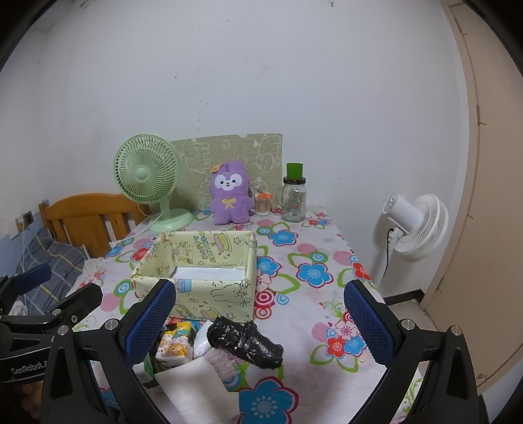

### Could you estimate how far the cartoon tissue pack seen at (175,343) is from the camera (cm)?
About 23 cm

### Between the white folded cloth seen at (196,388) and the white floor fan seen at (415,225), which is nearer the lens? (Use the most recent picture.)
The white folded cloth

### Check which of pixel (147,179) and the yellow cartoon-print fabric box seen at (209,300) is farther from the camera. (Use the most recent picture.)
Pixel (147,179)

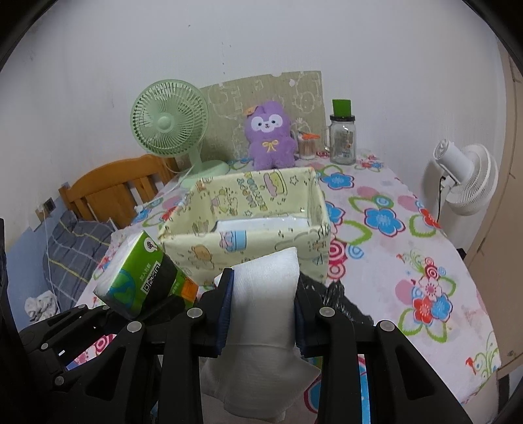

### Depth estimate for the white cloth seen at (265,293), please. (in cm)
About 9 cm

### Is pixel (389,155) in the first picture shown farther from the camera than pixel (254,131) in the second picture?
Yep

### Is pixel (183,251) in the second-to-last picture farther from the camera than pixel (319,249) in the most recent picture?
Yep

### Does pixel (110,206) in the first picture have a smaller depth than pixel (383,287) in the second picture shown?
Nope

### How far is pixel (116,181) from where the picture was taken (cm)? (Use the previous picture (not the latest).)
About 49 cm

